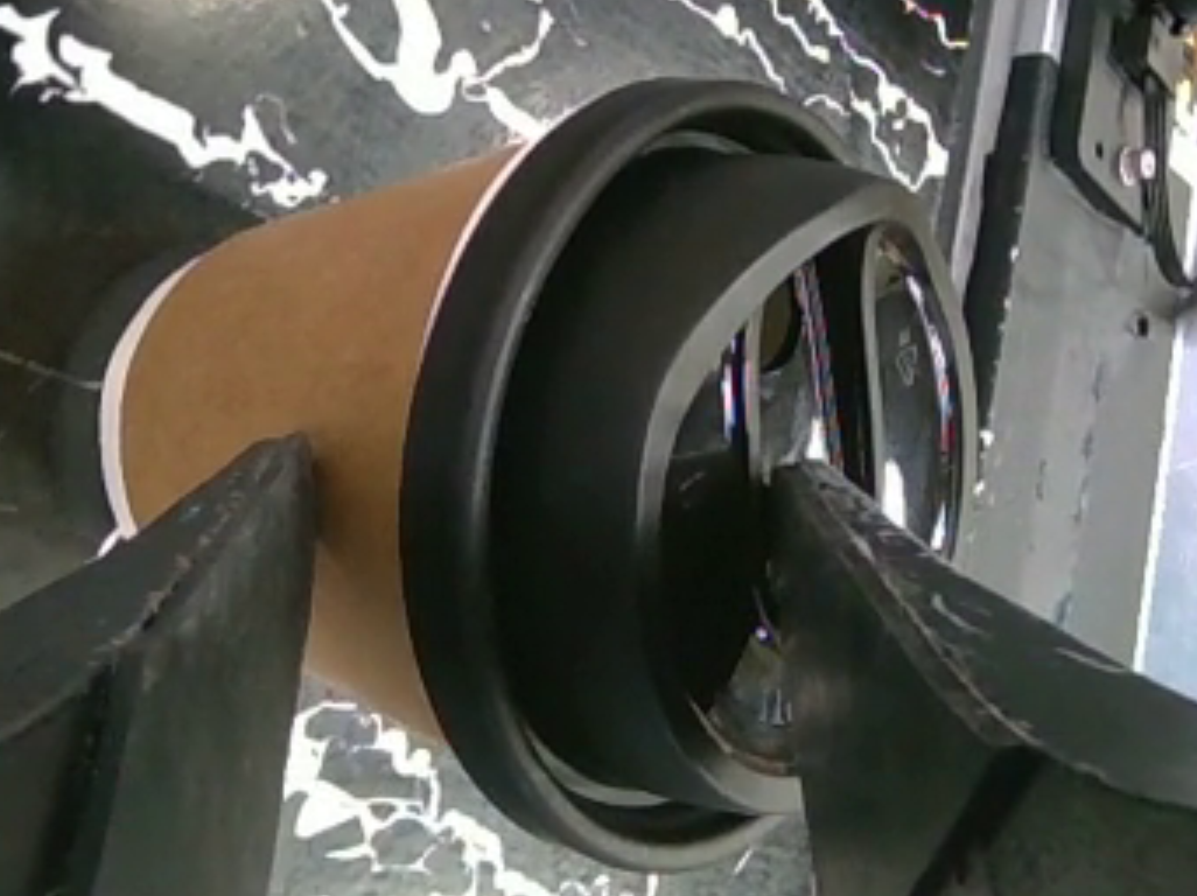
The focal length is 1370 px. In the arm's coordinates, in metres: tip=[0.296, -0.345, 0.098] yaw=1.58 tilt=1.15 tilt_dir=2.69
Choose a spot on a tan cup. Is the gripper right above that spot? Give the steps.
Tan cup: pixel (295, 330)
Spot straight below the gripper: (550, 487)
Gap right in the picture ≈ -0.016 m
Gap up in the picture ≈ 0.017 m
Picture right, in the arm's axes = (cos(yaw), sin(yaw)) = (cos(1.58), sin(1.58)) = (-0.009, 1.000)
Picture up, in the arm's axes = (-sin(yaw), cos(yaw)) = (-1.000, -0.009)
Move = gap right × picture right + gap up × picture up = -0.016 × (-0.009, 1.000) + 0.017 × (-1.000, -0.009) = (-0.017, -0.016) m
Target = tip + move = (0.296, -0.345) + (-0.017, -0.016) = (0.279, -0.361) m
Distance to move = √((-0.017)² + (-0.016)²) = 0.023 m
Lined up (within 0.02 m)? 0.023 ≥ 0.02, so no
